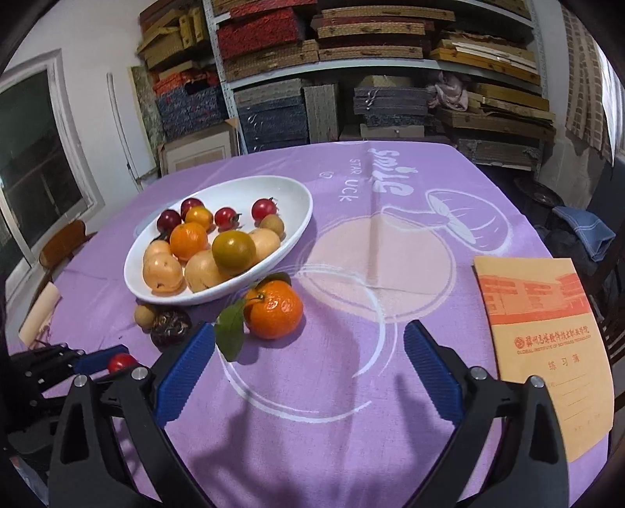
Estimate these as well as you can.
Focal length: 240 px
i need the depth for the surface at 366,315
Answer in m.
About 0.183 m.
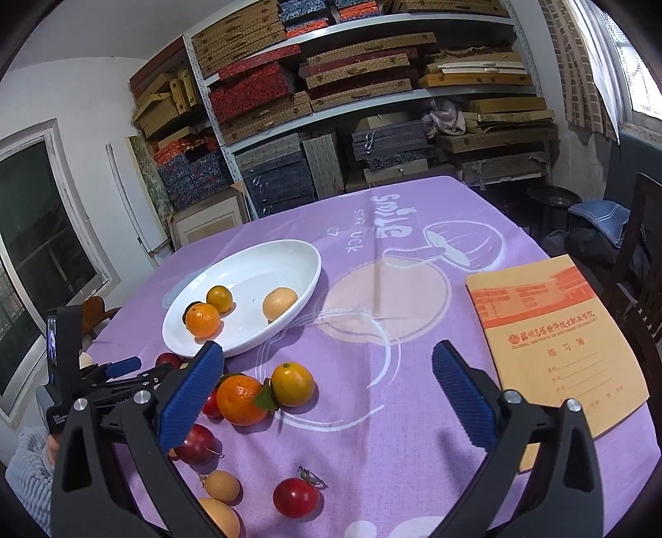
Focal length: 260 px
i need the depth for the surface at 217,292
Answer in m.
About 0.332 m.
